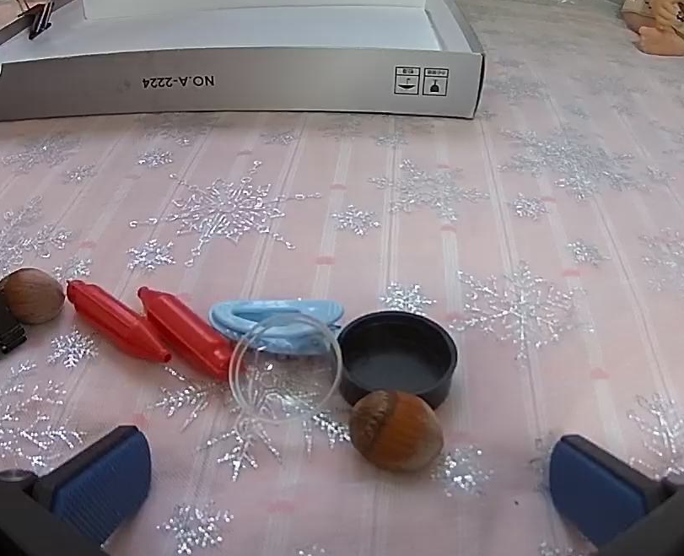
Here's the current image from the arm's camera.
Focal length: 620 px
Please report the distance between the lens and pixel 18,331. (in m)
0.179 metres
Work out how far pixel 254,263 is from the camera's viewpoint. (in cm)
21.5 centimetres
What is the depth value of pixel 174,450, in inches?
6.0 inches
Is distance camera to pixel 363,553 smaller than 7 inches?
Yes
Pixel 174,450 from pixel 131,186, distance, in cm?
13.8 centimetres
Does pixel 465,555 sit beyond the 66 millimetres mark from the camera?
Yes
